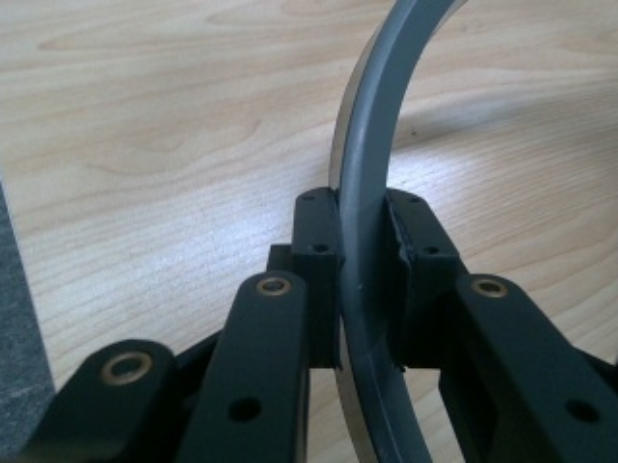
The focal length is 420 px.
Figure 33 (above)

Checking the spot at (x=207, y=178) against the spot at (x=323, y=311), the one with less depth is the spot at (x=323, y=311).
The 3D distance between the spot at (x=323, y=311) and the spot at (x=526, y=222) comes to 17 cm.
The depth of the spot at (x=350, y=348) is 9 cm.
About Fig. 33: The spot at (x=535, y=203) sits 21 cm from the camera.
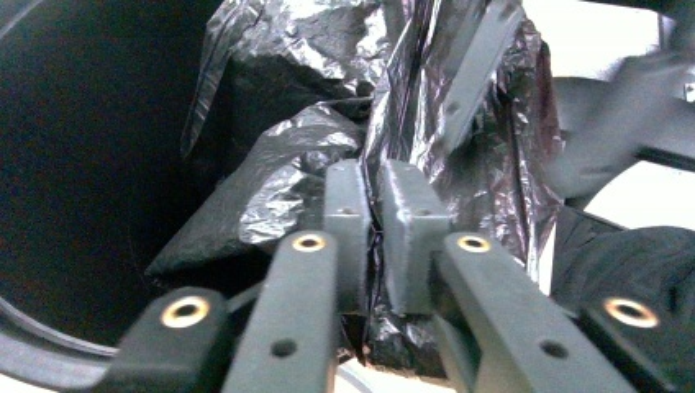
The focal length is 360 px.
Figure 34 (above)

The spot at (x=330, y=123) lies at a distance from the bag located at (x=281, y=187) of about 5 cm.
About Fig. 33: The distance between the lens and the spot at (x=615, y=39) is 25 cm.
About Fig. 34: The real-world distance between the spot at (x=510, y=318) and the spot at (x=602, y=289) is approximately 41 cm.
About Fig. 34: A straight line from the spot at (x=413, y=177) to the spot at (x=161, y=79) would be 21 cm long.
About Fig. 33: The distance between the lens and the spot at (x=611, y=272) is 21 cm.
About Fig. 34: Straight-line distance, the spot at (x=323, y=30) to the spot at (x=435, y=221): 17 cm.
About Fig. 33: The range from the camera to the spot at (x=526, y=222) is 21 cm.
